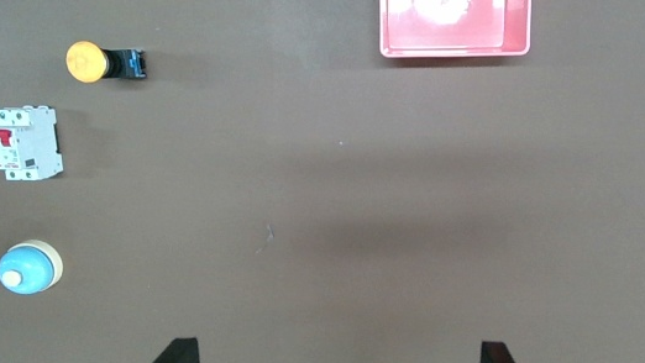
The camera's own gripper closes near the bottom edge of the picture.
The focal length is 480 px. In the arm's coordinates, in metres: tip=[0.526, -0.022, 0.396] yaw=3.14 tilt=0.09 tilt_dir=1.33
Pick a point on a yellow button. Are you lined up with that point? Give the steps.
Yellow button: pixel (85, 59)
Spot straight below the gripper: (370, 161)
Gap right in the image ≈ -0.272 m
Gap up in the image ≈ 0.118 m
Image right, in the arm's axes = (cos(yaw), sin(yaw)) = (cos(3.14), sin(3.14)) = (-1.000, 0.002)
Image up, in the arm's axes = (-sin(yaw), cos(yaw)) = (-0.002, -1.000)
Move = gap right * image right + gap up * image up = -0.272 * (-1.000, 0.002) + 0.118 * (-0.002, -1.000) = (0.272, -0.119) m
Goal = tip + move = (0.526, -0.022) + (0.272, -0.119) = (0.798, -0.141) m
Length of the move = sqrt(0.272^2 + (-0.119)^2) = 0.297 m
Lined up (within 0.02 m)? 0.297 >= 0.02, so no
